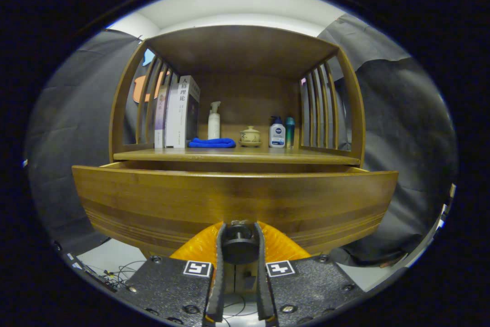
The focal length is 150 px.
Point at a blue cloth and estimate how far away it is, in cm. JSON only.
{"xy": [223, 142], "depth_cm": 43.1}
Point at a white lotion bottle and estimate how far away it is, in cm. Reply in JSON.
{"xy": [213, 116], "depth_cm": 50.3}
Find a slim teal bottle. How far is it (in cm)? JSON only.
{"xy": [290, 122], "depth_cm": 54.2}
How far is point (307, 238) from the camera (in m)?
0.150
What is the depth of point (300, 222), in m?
0.146
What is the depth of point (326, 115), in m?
0.368
